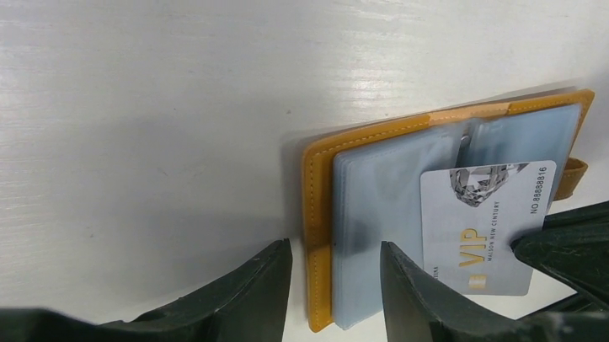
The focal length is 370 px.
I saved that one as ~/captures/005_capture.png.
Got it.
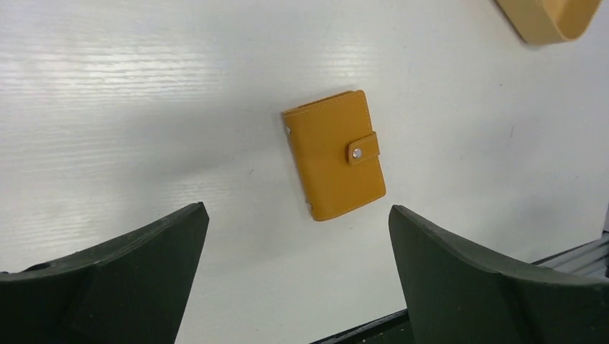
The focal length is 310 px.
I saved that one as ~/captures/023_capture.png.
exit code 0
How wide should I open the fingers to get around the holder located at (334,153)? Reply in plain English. The holder located at (334,153) is roughly 78 mm across.
